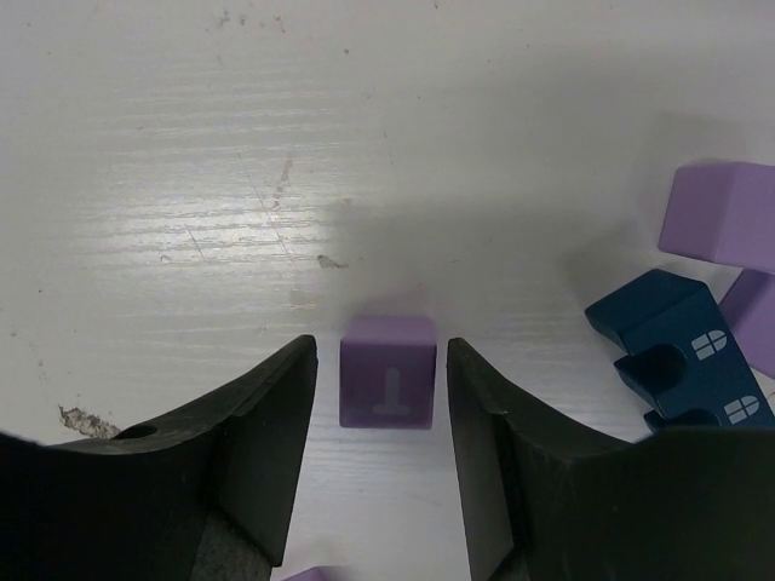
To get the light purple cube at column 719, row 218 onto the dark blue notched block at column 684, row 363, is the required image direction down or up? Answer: down
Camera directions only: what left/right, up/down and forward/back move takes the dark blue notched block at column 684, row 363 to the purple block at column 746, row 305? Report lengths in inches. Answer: right 1.2 inches, up 0.7 inches, forward 0.6 inches
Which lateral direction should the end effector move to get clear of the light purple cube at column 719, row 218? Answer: left
